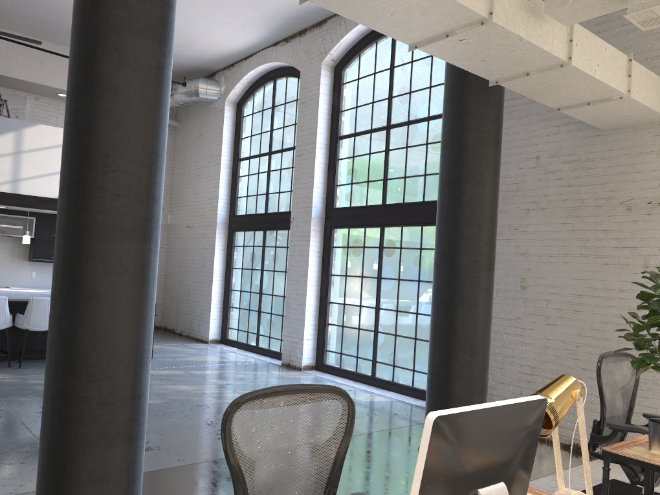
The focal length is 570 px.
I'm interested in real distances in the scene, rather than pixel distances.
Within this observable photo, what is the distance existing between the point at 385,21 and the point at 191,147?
9.49 metres

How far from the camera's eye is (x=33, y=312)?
759 cm

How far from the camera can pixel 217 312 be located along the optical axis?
1114cm

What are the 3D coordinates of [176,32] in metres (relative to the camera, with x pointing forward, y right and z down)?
(9.81, -2.61, -3.65)

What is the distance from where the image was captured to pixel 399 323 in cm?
764

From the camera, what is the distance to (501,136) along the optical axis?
4992 mm

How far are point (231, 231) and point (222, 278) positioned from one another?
940 mm

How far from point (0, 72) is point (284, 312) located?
6.52m

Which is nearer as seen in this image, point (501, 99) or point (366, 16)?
point (366, 16)

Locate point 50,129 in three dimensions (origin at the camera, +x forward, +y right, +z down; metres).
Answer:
(8.86, -4.30, -1.81)

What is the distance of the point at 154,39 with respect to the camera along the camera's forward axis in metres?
3.03

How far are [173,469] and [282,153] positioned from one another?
22.3 ft

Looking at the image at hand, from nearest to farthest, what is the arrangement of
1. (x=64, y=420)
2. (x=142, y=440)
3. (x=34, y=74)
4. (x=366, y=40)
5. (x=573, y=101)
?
(x=64, y=420)
(x=142, y=440)
(x=573, y=101)
(x=366, y=40)
(x=34, y=74)

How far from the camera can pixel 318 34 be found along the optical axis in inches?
355

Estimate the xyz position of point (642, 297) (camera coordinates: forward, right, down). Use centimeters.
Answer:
(288, 157, 25)

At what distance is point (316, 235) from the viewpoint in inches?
348

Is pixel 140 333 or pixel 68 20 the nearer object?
pixel 140 333

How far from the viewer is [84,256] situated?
2858 millimetres

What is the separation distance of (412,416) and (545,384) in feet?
4.79

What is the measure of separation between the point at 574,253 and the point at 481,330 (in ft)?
4.67

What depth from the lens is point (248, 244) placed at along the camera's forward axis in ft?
35.4

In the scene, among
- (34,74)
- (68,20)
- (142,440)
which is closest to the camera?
(142,440)

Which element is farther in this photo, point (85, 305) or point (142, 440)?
point (142, 440)
